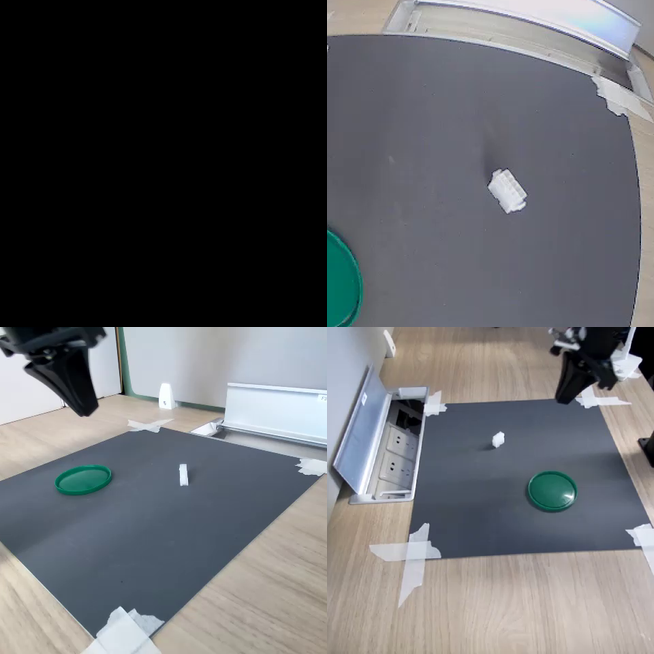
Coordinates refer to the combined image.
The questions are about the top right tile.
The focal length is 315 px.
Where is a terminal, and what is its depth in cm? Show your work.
Pixel: (508, 190)
Opposite edges: (493, 172), (521, 209)
Size in the image = √((521 - 493)² + (209 - 172)²) = 46 px
True size ≈ 3.2 cm
Depth = focal length · true size / size in the image = 315 · 3.2 / 46 = 21.9 cm
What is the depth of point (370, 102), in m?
0.241
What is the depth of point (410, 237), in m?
0.210
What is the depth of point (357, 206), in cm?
21.3
